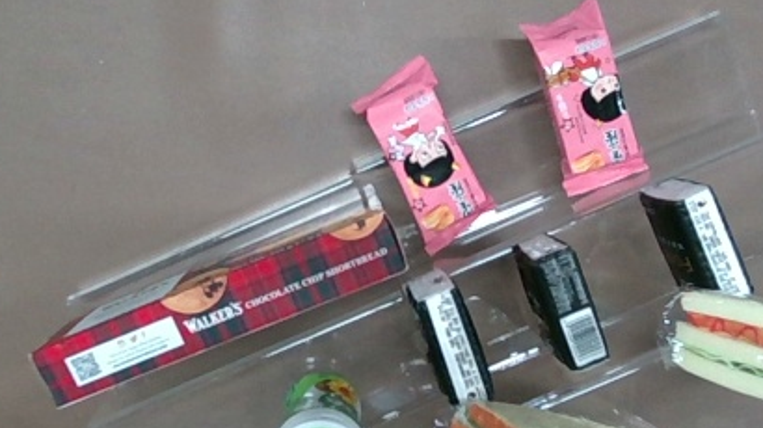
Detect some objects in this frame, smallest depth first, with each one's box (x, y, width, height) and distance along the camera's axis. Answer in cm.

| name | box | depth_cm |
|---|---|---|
| black small box | [514, 234, 95, 136] | 41.3 |
| black small box | [638, 179, 114, 115] | 41.3 |
| black small box | [406, 270, 87, 136] | 42.0 |
| red plaid cookie box | [32, 210, 376, 196] | 44.4 |
| pink snack packet | [352, 56, 141, 199] | 47.5 |

